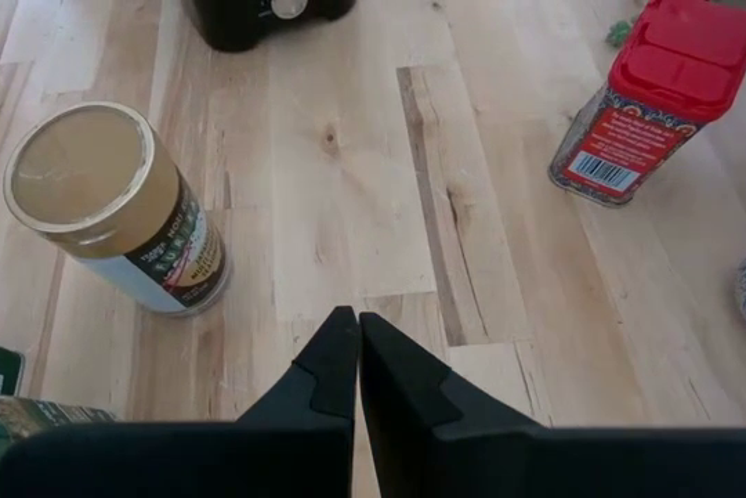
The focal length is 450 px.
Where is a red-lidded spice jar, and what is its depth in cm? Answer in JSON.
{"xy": [667, 91], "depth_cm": 18.8}
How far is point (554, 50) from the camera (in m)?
0.30
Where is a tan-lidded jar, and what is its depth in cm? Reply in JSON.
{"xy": [97, 192], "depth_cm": 16.5}
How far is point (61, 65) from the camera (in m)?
0.35
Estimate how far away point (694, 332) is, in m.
0.22
